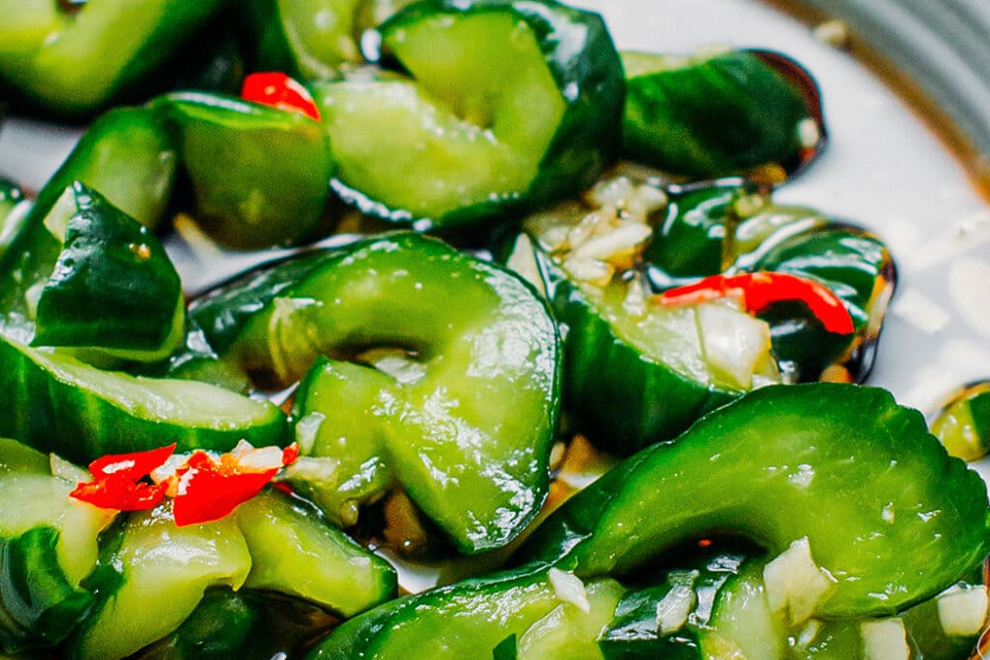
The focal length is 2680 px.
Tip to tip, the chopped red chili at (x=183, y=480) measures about 2.4 cm.
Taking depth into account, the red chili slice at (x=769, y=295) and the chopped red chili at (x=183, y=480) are 7.6 cm apart.
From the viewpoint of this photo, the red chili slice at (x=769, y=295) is 31.6 cm away.
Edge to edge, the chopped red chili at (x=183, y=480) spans 0.9 cm.
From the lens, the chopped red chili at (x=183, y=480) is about 29.0 cm away.
